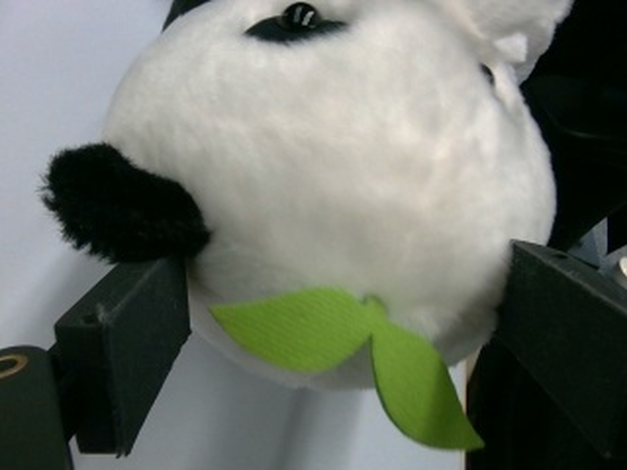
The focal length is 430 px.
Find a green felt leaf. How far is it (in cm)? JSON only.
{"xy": [414, 382], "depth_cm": 8.2}
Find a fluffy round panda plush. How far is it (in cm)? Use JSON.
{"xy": [318, 159], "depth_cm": 9.8}
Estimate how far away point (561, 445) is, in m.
0.273
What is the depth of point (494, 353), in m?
0.345
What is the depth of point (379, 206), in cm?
9.5
